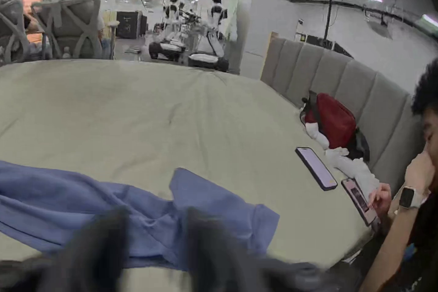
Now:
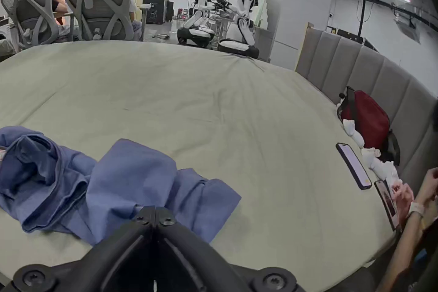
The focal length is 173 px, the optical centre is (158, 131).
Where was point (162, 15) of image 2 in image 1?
[135, 30]
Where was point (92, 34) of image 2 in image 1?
[62, 52]
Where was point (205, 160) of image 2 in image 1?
[149, 173]
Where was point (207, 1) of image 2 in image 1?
[178, 15]
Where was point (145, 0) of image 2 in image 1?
[119, 14]
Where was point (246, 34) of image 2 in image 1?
[215, 46]
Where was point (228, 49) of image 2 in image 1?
[197, 62]
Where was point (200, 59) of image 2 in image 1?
[162, 75]
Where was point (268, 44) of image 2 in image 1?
[237, 55]
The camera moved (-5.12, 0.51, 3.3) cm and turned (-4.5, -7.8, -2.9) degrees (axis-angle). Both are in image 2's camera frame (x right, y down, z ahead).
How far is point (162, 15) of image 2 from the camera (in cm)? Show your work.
Same point in image 1: (135, 30)
Lens distortion: too large to triangulate
Depth ≈ 610.9 cm
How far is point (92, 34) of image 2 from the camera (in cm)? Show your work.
Same point in image 1: (62, 52)
Lens distortion: too large to triangulate
Depth ≈ 107.4 cm
